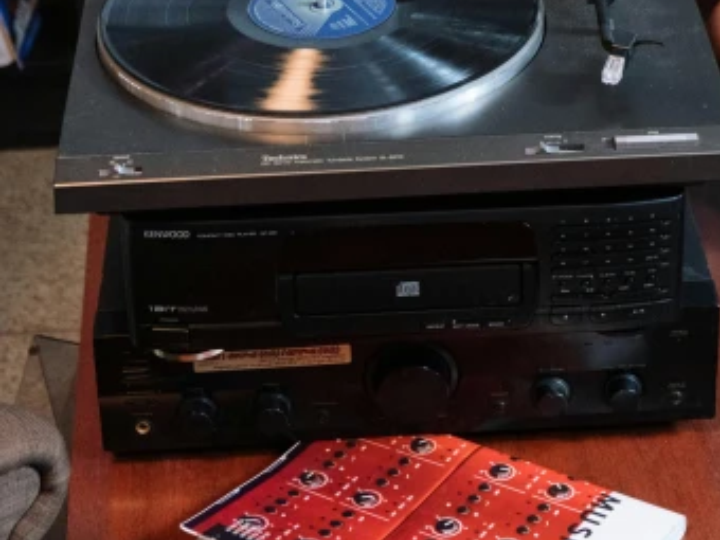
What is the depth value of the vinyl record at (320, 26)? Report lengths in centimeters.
About 209.8 centimeters
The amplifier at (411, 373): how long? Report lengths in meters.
About 0.430 meters
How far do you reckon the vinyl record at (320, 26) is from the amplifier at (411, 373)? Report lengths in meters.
About 0.258 meters
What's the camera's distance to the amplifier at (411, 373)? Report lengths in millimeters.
About 2025 millimeters
